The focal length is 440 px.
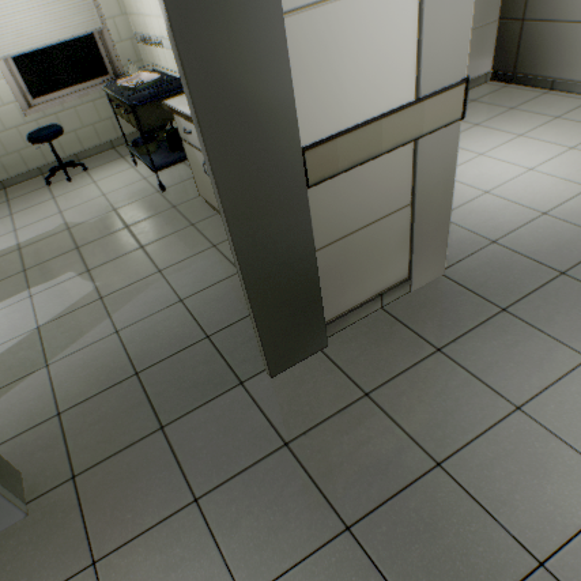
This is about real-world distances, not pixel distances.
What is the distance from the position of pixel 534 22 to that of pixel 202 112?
4.90 meters

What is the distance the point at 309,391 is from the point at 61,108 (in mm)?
5341

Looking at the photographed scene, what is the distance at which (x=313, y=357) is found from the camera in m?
2.53

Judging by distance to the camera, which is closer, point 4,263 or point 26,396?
point 26,396

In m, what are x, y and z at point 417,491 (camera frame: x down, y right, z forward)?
(0.87, 0.54, 1.81)

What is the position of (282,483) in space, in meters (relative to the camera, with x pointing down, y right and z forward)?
(0.90, -0.04, 1.93)

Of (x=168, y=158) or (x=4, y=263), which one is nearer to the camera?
(x=4, y=263)

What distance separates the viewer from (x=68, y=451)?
2248 mm

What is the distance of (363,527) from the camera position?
5.65 feet

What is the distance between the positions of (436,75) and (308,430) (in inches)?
69.7

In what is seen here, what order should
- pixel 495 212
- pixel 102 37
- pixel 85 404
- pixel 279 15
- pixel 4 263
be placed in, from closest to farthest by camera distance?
pixel 279 15
pixel 85 404
pixel 495 212
pixel 4 263
pixel 102 37

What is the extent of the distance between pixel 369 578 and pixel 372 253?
162 centimetres

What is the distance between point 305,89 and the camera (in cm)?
185

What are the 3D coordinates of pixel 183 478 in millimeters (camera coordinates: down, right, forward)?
(926, -529, 2020)

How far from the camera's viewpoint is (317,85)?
1874 mm

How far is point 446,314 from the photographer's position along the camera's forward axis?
2634 millimetres

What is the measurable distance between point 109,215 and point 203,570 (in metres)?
3.75

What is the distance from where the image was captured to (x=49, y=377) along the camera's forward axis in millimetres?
2736

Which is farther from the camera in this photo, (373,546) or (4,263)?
(4,263)

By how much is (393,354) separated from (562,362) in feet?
2.70

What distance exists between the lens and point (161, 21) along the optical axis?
4788 mm

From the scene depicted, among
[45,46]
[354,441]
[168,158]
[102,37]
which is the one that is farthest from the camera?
[102,37]

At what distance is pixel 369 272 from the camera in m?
2.58
